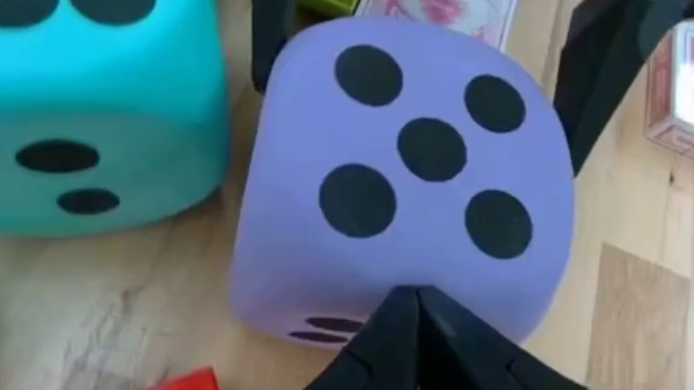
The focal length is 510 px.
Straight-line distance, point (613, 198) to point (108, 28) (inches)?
Best guess: 8.3 inches.

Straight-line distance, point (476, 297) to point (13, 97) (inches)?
Best guess: 4.0 inches.

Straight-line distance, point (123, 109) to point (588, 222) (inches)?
Best guess: 7.4 inches.

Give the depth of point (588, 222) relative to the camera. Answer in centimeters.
21.6 centimeters from the camera.

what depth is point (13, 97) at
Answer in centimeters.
Around 10.3 centimeters.

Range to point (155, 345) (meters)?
Around 0.161 meters.

